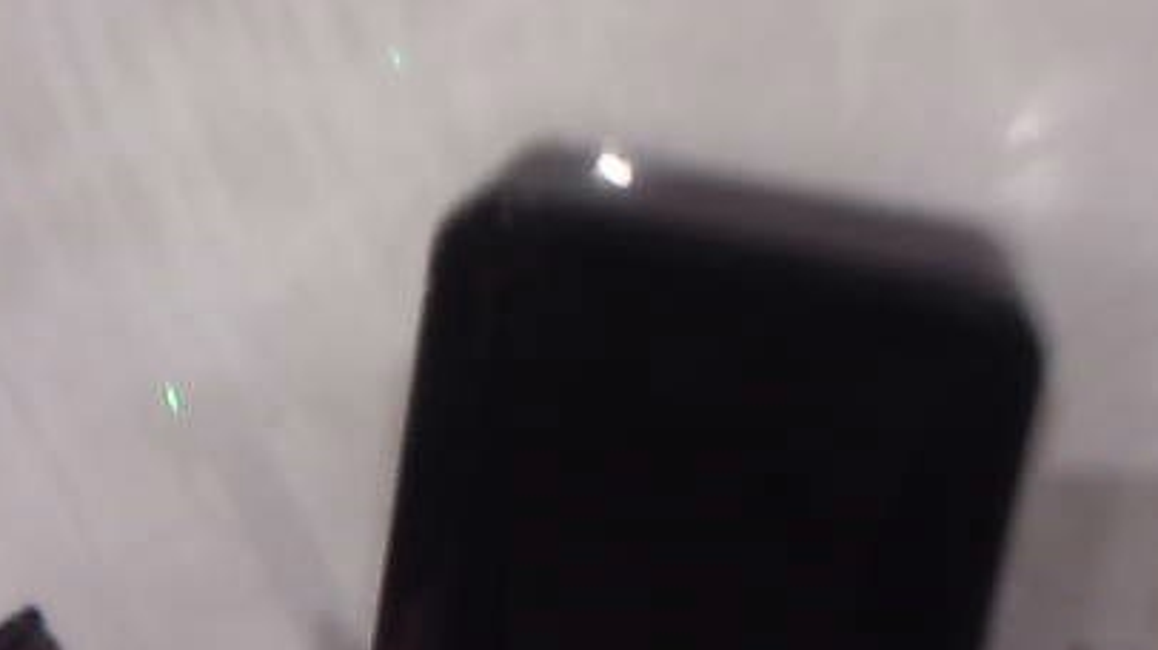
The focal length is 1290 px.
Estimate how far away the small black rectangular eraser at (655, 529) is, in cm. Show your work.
Actual size ≈ 6.5 cm
Edge pixels: (394, 491), (998, 581)
Size in pixels = √((998 - 394)² + (581 - 491)²) = 611 px
Distance from the camera = focal length × actual size / size in pixels = 1290 × 6.5 / 611 = 13.7 cm
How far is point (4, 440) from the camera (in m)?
0.149
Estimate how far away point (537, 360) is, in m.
0.133
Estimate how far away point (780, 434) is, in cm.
13.2
